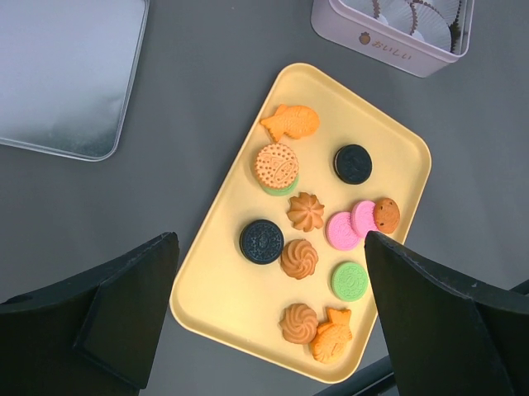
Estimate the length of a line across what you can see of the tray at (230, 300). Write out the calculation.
True span ≈ 30.6 cm
Edge pixels: (253, 355), (356, 95)
Span in pixels = sqrt((356 - 253)^2 + (355 - 95)^2) = 280 px
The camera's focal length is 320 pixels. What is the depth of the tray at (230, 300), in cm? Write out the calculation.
Depth = focal length * true span / span in pixels = 320 * 30.6 / 280 = 35.0 cm
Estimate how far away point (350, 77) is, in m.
0.389
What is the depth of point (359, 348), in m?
0.353
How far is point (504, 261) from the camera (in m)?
0.441
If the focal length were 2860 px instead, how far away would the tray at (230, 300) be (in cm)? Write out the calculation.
Depth = focal length * true span / span in pixels = 2860 * 30.6 / 280 = 312.6 cm
